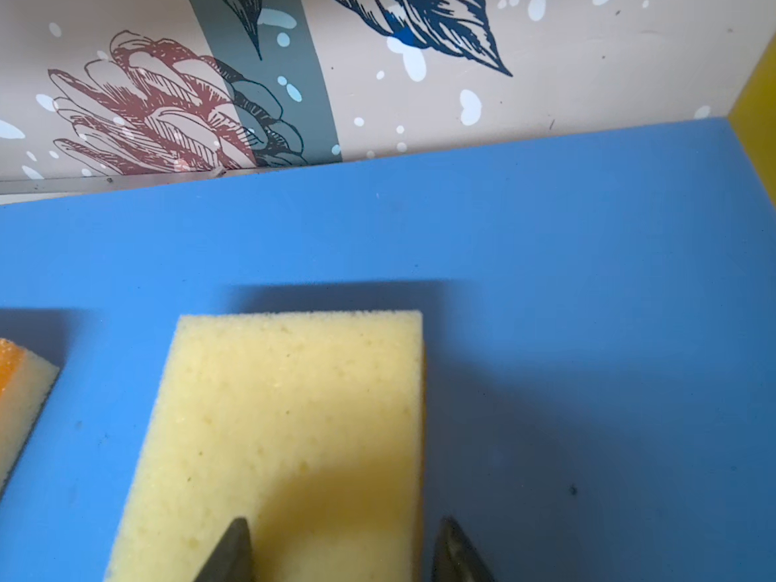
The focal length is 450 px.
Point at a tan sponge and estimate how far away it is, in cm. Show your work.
Position in the image: (287, 418)
Endpoints: (128, 499), (421, 499)
Apparent size = 421 − 128 = 293 px
True size ≈ 6.6 cm
Distance = focal length × true size ÷ apparent size = 450 × 6.6 ÷ 293 = 10.1 cm
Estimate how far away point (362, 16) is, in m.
0.317
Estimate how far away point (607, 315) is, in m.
0.124
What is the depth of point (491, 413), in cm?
11.8
